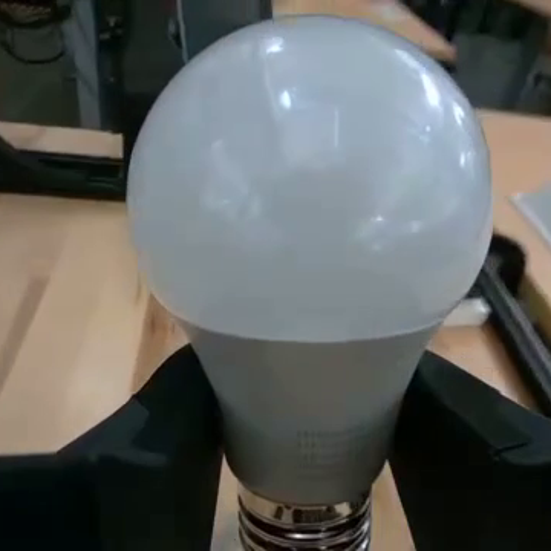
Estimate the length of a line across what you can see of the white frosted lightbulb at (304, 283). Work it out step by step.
Actual span ≈ 4.8 cm
Edge pixels: (147, 283), (473, 283)
Span in the image = 473 - 147 = 326 px
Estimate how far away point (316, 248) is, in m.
0.063
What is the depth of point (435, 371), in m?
0.087
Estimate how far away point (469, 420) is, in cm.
6.9
